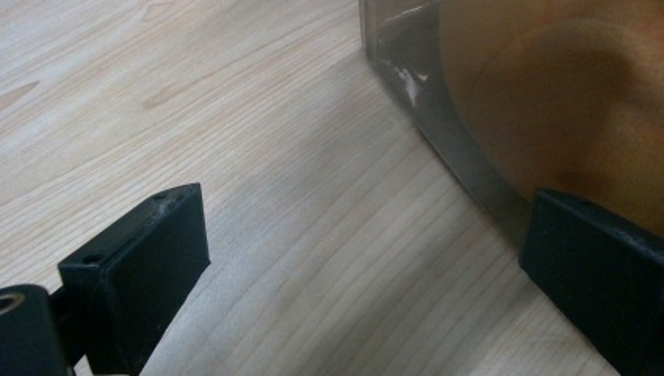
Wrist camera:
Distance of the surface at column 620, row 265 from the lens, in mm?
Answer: 66 millimetres.
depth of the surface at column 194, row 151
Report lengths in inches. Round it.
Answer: 6 inches.
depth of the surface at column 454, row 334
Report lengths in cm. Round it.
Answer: 12 centimetres.
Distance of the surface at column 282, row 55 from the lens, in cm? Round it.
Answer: 18 centimetres.
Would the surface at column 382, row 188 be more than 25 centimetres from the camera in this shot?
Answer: No.
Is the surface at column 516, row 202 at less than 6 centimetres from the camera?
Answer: No.
